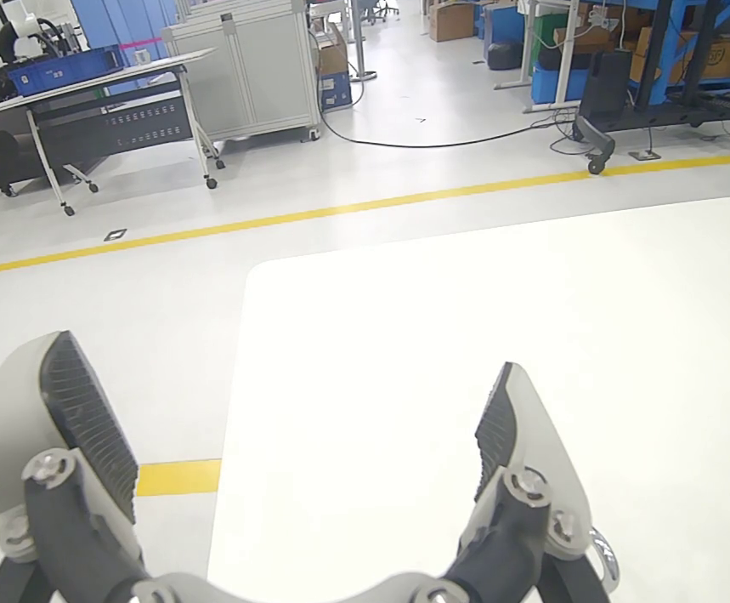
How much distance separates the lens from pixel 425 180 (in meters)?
2.383

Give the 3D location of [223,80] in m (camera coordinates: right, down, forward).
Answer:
(-0.998, -1.562, 2.879)

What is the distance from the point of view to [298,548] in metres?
0.256

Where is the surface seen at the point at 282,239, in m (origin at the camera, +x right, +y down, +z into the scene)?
(-0.411, -0.310, 2.034)

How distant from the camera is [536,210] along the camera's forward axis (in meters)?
2.005

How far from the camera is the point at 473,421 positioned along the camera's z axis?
1.071 feet

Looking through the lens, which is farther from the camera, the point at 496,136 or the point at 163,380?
the point at 496,136

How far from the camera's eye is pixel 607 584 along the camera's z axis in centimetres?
23.6

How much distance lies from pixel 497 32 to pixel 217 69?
286.6 centimetres

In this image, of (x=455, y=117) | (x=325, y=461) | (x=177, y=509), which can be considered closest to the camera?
(x=325, y=461)

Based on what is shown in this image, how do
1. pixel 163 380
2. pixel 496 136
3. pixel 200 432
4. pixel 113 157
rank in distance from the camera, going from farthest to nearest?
pixel 113 157
pixel 496 136
pixel 163 380
pixel 200 432

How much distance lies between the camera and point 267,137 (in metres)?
3.309

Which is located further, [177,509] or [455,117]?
[455,117]

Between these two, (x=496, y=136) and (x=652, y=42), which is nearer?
(x=652, y=42)

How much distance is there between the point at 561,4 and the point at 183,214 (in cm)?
282.1

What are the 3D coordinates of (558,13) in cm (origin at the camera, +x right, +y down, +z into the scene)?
(133.1, -198.4, 308.8)

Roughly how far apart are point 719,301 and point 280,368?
416mm

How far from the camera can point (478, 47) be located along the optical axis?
15.680 feet

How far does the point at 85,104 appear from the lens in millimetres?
2405

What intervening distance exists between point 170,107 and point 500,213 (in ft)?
6.795

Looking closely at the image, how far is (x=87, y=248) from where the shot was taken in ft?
7.249

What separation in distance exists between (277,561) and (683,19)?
333.1 cm

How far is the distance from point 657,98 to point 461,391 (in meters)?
2.880
